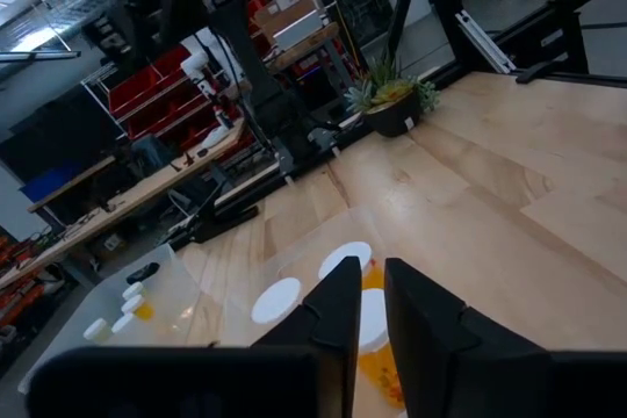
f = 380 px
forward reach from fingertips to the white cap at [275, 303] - 15.0 centimetres
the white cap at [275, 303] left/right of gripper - left
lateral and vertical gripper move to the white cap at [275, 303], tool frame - left 6.3 centimetres; down 10.8 centimetres
